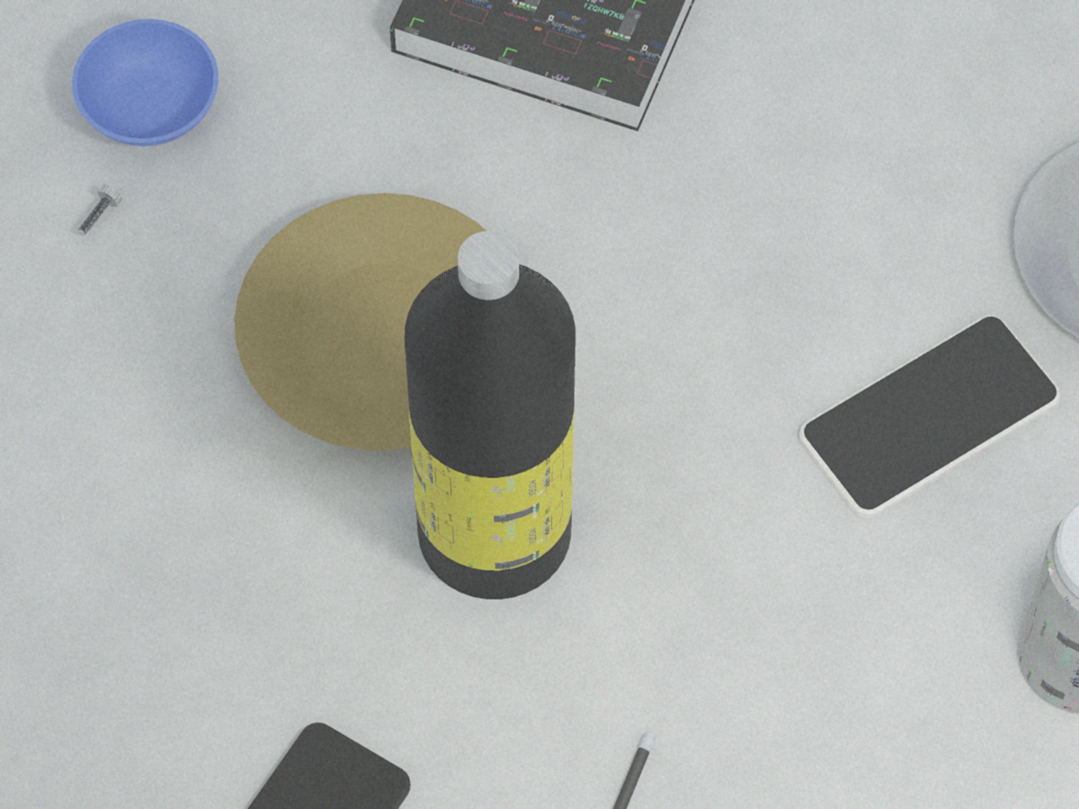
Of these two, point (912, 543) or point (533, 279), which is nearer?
point (533, 279)

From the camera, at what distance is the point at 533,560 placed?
6.365ft

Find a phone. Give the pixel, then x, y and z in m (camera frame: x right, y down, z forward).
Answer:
(929,415), at (0.225, 0.006, 2.018)

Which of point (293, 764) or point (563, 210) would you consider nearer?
point (293, 764)

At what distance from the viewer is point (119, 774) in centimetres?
192.3

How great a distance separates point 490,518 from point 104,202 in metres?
0.358

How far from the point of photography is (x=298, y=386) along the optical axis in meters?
2.024

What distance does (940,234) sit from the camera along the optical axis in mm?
2083

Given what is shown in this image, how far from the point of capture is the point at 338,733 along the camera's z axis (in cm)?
192.6

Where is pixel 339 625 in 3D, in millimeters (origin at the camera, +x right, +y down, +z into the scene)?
(-113, 124, 1965)

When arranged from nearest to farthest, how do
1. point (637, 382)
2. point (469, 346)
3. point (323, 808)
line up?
point (469, 346) → point (323, 808) → point (637, 382)

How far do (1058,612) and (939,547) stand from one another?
0.488ft

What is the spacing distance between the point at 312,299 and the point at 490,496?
25.5 cm

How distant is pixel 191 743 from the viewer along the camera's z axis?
6.338 feet

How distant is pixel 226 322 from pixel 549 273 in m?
0.193

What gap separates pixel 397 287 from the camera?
2061mm

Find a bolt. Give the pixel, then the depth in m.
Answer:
(106, 200), 2.082 m

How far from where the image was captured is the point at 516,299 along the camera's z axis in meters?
1.736

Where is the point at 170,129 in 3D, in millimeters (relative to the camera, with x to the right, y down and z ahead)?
(-223, -166, 2110)
